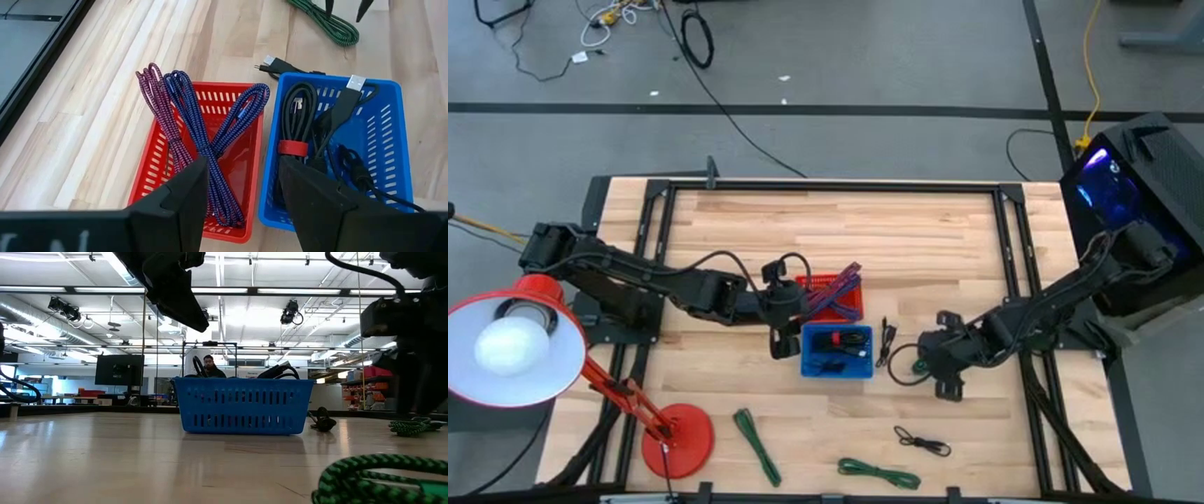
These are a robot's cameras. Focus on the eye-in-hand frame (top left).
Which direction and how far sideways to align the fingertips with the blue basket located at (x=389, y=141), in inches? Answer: 5.6 in to the right, more or less.
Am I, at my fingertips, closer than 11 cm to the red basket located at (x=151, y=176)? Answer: no
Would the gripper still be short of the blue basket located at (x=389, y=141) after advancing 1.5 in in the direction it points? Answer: yes
